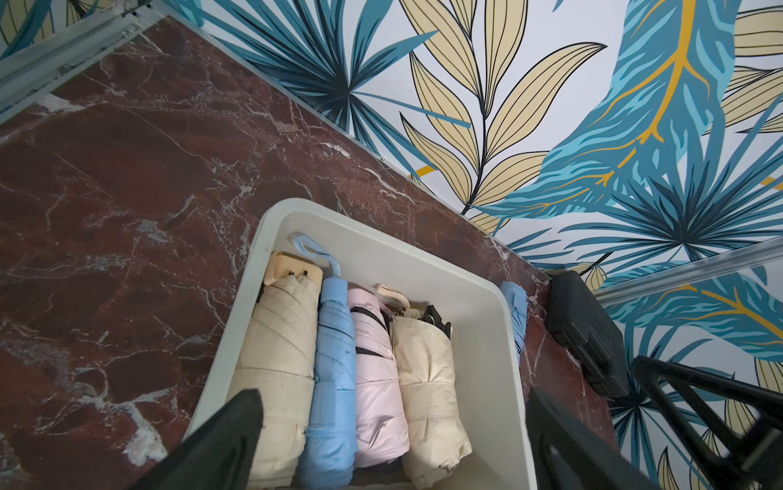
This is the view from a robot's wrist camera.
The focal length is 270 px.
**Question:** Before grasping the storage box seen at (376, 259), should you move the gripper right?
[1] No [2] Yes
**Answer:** 1

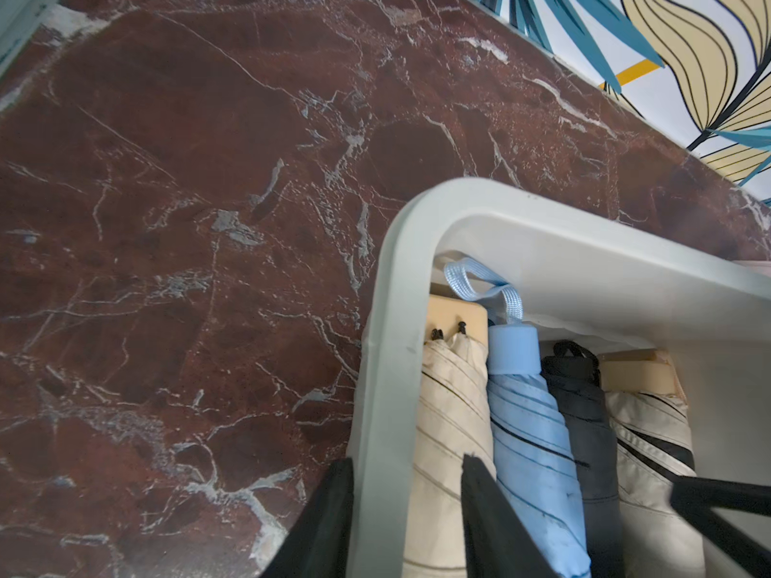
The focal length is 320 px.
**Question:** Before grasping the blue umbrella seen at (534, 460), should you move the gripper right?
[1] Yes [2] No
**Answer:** 1

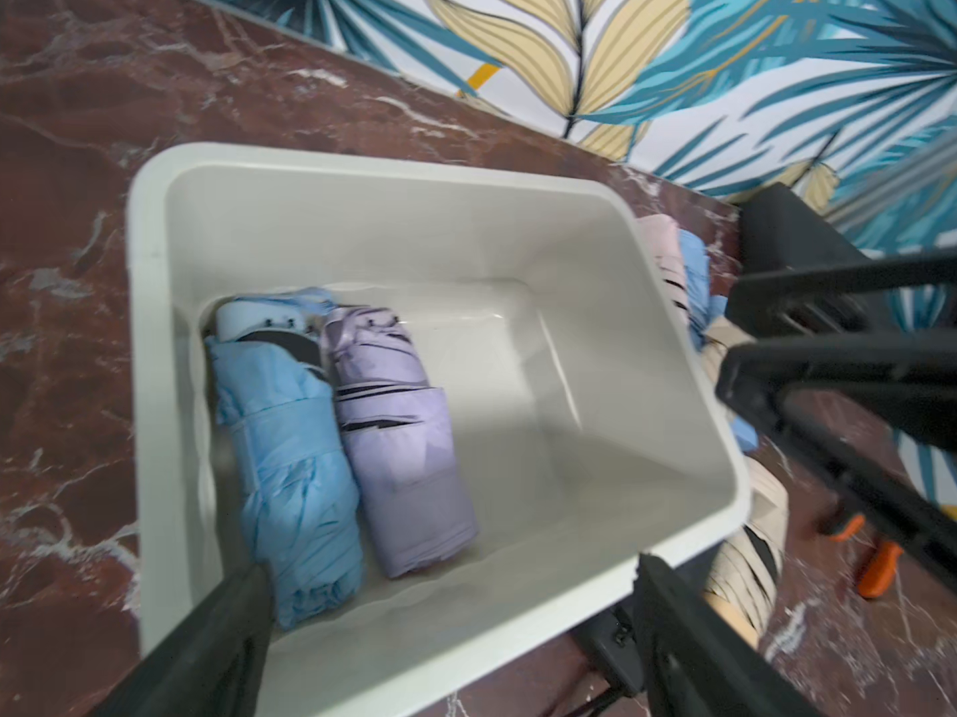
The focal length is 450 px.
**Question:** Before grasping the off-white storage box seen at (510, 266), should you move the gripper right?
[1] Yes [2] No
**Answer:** 1

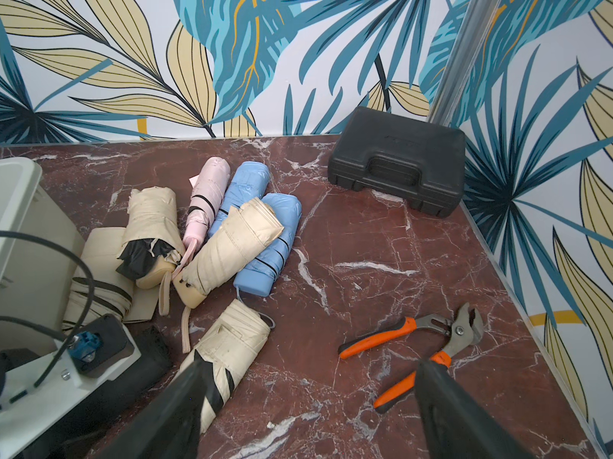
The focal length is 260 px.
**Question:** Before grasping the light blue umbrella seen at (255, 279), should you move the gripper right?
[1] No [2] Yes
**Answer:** 1

